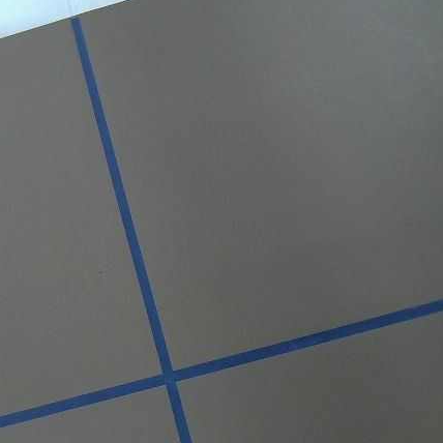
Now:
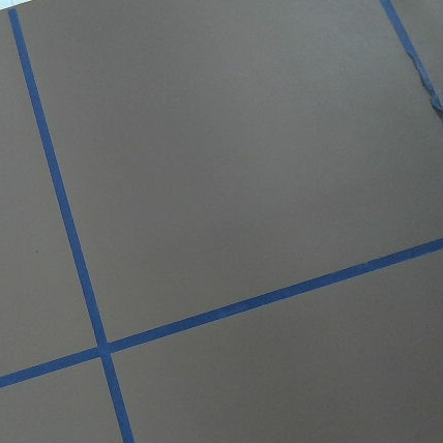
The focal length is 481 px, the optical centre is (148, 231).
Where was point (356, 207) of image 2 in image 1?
[440, 237]
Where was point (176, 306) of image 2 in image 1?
[245, 336]
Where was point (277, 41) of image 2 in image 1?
[357, 55]
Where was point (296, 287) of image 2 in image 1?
[373, 320]
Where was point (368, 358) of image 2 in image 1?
out of view
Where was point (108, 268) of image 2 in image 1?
[174, 293]
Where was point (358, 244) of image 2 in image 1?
[441, 277]
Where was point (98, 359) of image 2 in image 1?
[164, 387]
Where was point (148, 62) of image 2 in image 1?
[218, 76]
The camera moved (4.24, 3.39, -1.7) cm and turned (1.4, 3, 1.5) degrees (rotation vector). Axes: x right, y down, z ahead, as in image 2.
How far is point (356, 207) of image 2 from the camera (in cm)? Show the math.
In image 1: (440, 237)
Lens distortion: small
Without the rotation = (440, 237) rotated by (-1.4, -3, -1.5) degrees = (407, 241)
Parallax in x = 407 - 356 = 51 px
Pixels from centre = 407 - 148 = 259 px
Depth = (focal length × move right - pixels from centre × move ahead) / parallax = (481 × 4.24 - 259 × (-1.7)) / 51 = (2039.44 - (-440.3)) / 51 = 2479.74 / 51 = 48.6 cm
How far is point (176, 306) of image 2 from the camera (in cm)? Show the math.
In image 1: (245, 336)
Lens distortion: small
Without the rotation = (245, 336) rotated by (-1.4, -3, -1.5) degrees = (222, 345)
Parallax in x = 222 - 176 = 46 px
Pixels from centre = 222 - 148 = 74 px
Depth = (focal length × move right - pixels from centre × move ahead) / parallax = (481 × 4.24 - 74 × (-1.7)) / 46 = (2039.44 - (-125.8)) / 46 = 2165.24 / 46 = 47.1 cm
